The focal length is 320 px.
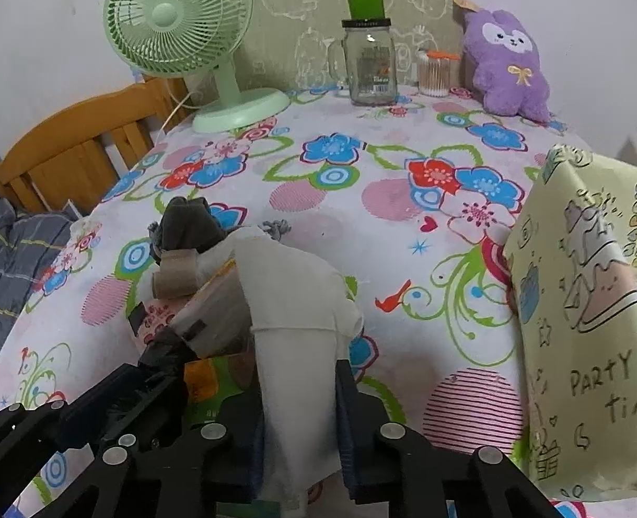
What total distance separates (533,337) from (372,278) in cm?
11.0

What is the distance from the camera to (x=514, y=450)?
11.9cm

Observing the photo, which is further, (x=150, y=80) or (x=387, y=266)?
(x=150, y=80)

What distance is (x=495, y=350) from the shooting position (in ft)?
0.528

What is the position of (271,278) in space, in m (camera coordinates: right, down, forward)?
(-0.014, 0.006, 0.098)

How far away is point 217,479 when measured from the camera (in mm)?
59

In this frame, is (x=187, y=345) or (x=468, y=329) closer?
(x=187, y=345)

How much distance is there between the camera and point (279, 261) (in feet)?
0.334

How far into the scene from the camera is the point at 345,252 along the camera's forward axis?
9.13 inches

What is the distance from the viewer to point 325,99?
0.502 meters

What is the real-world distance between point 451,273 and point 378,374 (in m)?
0.089

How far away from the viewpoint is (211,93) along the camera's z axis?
0.586 meters

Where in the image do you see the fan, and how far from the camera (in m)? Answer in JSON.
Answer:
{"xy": [178, 30], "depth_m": 0.307}

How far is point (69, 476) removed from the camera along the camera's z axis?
0.123 meters

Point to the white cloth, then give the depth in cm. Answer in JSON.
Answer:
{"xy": [291, 307], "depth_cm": 9.7}

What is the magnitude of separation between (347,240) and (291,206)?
0.069m

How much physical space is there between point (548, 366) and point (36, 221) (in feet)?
3.656

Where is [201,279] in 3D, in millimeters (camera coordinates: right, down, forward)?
(-77, 13, 204)

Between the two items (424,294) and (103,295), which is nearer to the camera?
(424,294)
